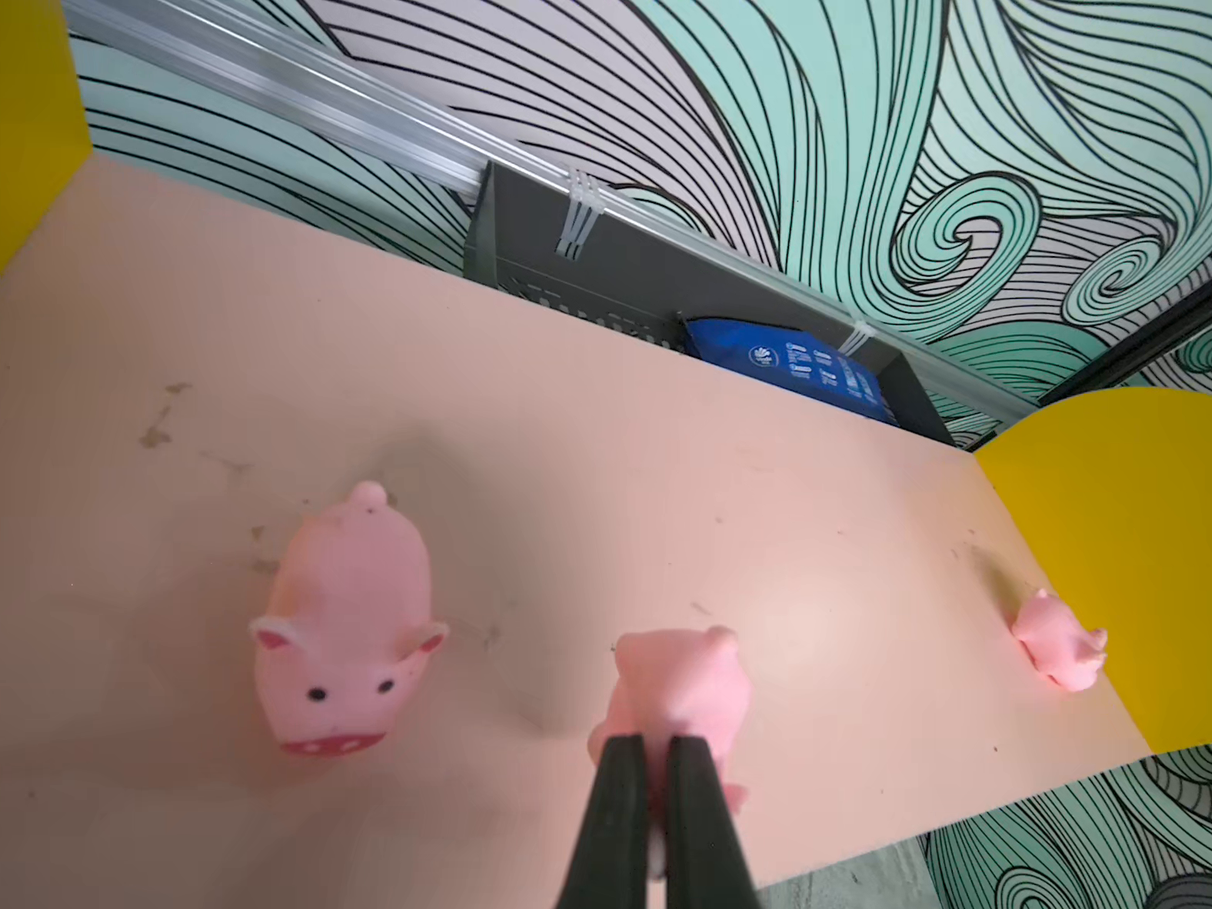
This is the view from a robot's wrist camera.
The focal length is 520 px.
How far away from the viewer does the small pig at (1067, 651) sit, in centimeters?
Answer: 26.2 cm
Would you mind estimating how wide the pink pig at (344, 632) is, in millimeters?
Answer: 32 mm
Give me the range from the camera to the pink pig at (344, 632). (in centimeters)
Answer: 9.9 cm
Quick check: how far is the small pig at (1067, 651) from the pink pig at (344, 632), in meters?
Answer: 0.319 m
